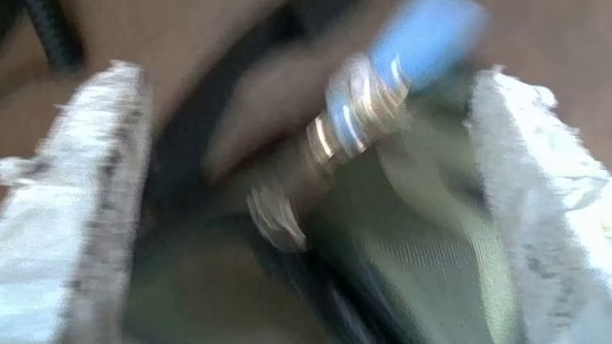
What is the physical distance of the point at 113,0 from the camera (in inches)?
15.48

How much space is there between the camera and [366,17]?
0.309 metres

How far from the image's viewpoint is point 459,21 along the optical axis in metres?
0.286

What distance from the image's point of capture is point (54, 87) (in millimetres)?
460

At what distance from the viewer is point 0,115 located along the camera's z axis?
19.99 inches

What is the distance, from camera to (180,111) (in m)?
0.387

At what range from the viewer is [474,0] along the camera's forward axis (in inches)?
10.98

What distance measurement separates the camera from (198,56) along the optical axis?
14.74 inches
